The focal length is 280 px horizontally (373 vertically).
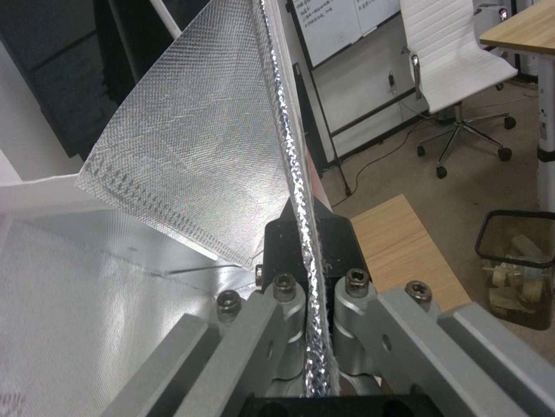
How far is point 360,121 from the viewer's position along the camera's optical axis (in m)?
2.580

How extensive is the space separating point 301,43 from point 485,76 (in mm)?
1236

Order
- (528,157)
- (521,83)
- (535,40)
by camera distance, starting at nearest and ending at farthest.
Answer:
1. (535,40)
2. (528,157)
3. (521,83)

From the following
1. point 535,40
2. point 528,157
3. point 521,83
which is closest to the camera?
point 535,40

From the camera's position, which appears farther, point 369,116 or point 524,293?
point 369,116

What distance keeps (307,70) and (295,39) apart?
0.208 meters

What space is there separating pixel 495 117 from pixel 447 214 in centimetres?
94.9

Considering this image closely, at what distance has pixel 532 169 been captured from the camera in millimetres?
1577

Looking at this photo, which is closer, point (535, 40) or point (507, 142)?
point (535, 40)

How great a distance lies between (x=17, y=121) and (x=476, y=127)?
2558 mm

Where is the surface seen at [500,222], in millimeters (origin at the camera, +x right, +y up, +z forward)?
(916, -36, 1135)

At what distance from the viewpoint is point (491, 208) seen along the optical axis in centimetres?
152.1

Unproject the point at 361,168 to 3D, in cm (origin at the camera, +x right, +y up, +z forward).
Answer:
(71.9, 27.1, 241.1)

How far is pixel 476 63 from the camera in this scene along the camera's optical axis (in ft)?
5.985

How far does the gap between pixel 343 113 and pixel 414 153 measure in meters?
0.709

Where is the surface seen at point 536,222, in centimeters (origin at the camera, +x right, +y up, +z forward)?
(98.2, -3.5, 104.8)

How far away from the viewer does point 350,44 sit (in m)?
2.148

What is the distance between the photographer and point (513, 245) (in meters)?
1.108

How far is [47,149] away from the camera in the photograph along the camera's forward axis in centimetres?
75.6

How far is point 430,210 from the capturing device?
170.9cm

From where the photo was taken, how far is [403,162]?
2.186 m

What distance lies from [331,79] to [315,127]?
34.3cm

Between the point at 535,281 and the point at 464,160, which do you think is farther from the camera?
the point at 464,160
